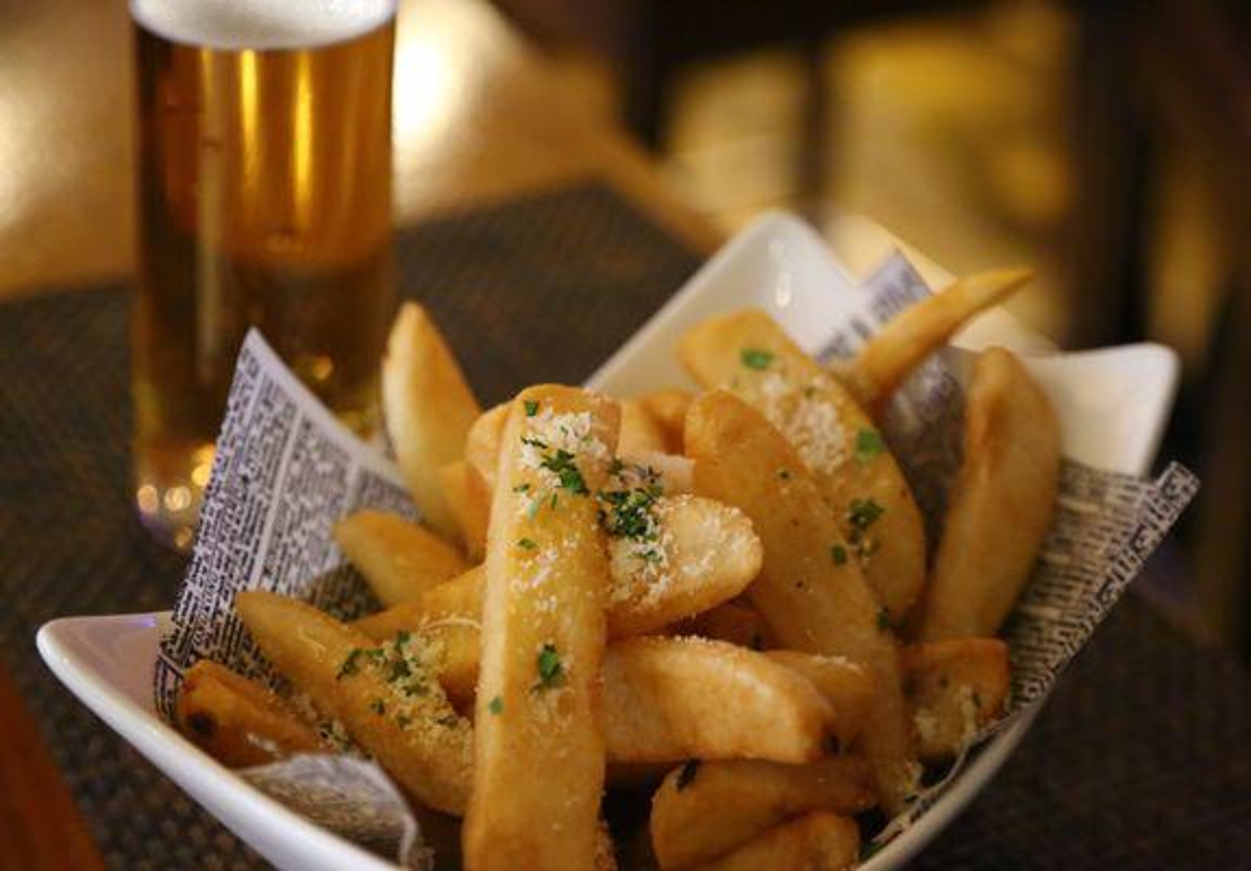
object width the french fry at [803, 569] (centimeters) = 2
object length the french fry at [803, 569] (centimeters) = 8
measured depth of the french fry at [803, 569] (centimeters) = 59
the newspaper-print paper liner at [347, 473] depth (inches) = 26
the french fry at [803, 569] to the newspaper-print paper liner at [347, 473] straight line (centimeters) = 11
